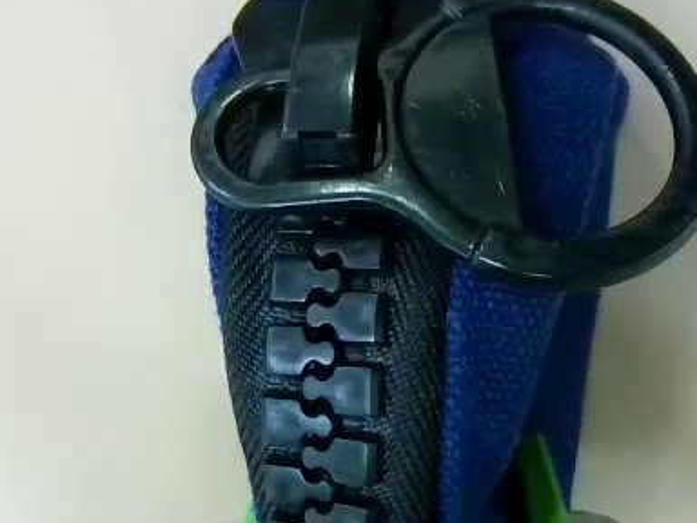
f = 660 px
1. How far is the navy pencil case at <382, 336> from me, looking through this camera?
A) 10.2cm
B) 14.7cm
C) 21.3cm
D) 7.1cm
D) 7.1cm
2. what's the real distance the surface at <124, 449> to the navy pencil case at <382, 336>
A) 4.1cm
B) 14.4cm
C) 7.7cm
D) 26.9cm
B) 14.4cm
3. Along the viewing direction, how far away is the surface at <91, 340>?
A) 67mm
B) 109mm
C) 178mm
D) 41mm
C) 178mm
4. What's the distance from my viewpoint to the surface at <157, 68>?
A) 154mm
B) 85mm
A) 154mm
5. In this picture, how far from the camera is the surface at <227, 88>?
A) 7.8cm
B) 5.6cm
A) 7.8cm
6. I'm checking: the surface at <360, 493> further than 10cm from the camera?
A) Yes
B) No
B) No
